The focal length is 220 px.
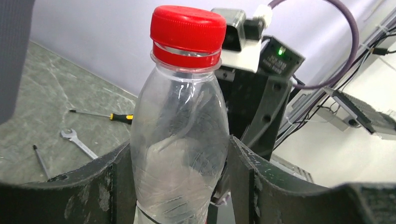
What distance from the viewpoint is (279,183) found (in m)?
0.070

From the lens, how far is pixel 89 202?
6.7cm

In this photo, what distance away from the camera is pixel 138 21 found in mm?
668

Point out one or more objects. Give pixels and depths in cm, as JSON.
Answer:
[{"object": "bottle", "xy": [181, 128], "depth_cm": 10.6}, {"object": "wrench", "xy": [79, 142], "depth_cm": 48.8}, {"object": "screwdriver", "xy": [101, 116], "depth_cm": 58.9}]

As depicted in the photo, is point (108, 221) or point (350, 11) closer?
point (108, 221)

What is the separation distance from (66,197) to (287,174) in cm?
7.2

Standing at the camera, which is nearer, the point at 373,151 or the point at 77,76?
the point at 77,76

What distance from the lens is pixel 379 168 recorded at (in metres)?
1.049

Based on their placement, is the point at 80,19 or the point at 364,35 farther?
the point at 80,19

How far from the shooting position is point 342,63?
64.0 centimetres

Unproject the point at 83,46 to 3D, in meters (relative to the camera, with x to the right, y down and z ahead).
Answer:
(-0.391, -0.224, 0.730)

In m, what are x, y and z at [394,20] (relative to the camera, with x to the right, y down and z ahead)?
(0.511, -0.239, 0.567)

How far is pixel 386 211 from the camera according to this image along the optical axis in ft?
0.104

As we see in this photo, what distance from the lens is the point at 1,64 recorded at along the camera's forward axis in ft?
1.133

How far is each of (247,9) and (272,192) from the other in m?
0.652

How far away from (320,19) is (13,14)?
2.348ft

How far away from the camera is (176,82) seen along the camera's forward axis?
100 millimetres

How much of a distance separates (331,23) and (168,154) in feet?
2.358
